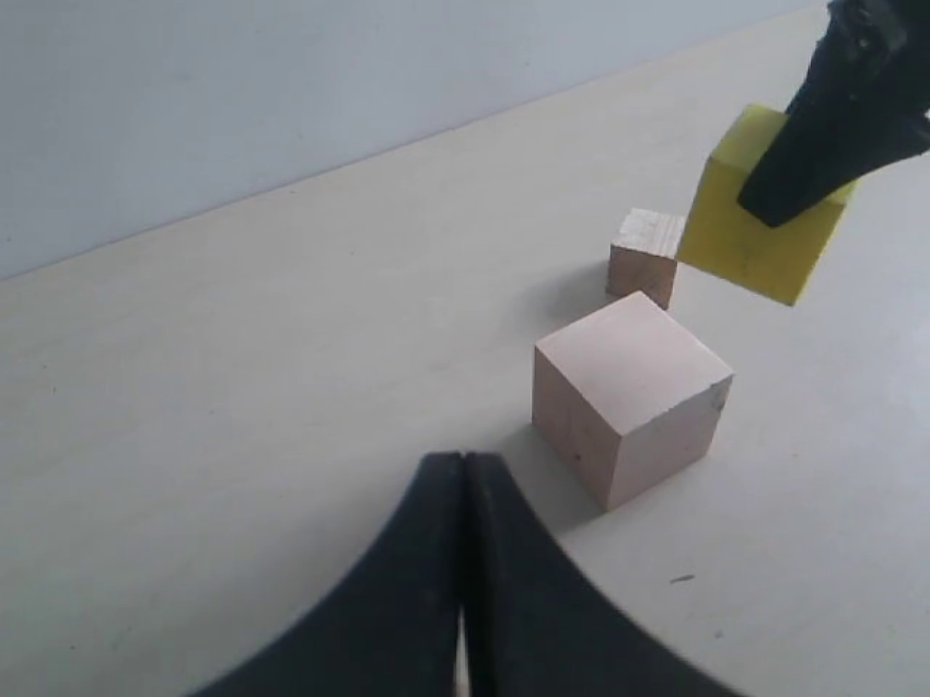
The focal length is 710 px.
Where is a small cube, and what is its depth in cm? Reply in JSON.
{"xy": [631, 392], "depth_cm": 38.7}
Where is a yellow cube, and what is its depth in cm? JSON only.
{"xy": [728, 243], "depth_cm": 31.4}
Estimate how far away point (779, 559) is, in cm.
40.1
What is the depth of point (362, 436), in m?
0.471
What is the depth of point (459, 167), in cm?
68.7
